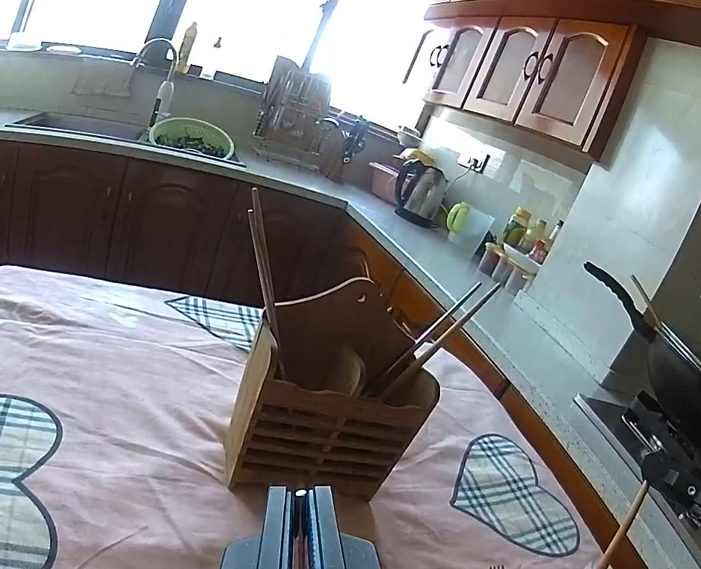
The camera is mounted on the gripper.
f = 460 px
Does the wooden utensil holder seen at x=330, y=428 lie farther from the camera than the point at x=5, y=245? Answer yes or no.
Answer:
no
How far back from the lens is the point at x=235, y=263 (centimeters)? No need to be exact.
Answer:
151 cm
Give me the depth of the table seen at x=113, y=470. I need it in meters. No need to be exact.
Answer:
0.31 m
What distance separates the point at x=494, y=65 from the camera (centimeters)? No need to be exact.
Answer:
144 cm
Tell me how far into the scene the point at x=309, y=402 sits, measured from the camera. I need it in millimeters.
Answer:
334 mm
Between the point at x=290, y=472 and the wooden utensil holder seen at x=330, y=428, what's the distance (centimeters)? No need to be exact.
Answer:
6 cm
